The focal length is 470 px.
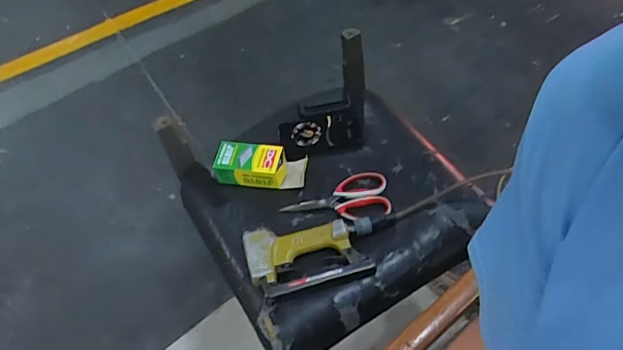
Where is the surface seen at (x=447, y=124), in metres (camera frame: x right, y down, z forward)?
(0.425, -0.158, 1.473)

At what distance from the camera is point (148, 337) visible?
1.20m

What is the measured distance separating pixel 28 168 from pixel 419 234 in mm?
1395

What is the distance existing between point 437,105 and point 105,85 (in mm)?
1142

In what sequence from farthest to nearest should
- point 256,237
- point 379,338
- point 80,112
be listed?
point 80,112
point 379,338
point 256,237

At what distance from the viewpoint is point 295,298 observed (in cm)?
72.5

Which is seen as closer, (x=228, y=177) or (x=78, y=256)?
(x=228, y=177)

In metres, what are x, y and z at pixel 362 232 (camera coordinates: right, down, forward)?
(0.084, 0.093, 0.767)

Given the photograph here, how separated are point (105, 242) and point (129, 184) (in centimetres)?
19.2

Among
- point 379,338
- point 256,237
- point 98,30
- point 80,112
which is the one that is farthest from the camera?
point 98,30

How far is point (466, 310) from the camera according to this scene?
2.099ft

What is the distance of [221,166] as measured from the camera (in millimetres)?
853

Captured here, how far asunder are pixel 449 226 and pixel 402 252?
96 mm

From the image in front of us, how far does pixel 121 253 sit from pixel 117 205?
174 mm

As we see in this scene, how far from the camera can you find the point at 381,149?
869mm

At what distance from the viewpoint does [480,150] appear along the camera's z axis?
1.41 m

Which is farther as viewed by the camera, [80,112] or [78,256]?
[80,112]

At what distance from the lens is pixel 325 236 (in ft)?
2.49

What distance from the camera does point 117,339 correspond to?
3.956ft

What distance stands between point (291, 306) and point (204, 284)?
1.966 feet

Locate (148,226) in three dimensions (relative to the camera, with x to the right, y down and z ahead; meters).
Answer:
(-0.487, 0.153, 1.405)

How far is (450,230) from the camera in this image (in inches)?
30.63

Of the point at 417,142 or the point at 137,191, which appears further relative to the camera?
the point at 137,191
